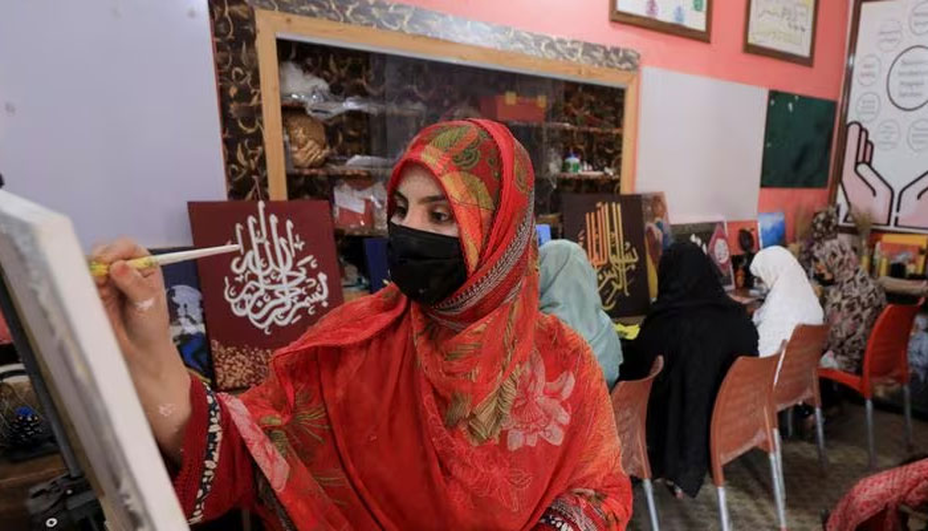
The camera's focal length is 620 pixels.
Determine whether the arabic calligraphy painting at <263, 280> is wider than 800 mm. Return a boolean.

false

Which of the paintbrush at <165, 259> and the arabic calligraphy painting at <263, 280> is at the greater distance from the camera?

the arabic calligraphy painting

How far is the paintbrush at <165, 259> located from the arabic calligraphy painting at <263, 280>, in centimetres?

112.6 cm

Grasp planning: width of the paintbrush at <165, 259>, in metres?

0.010 m

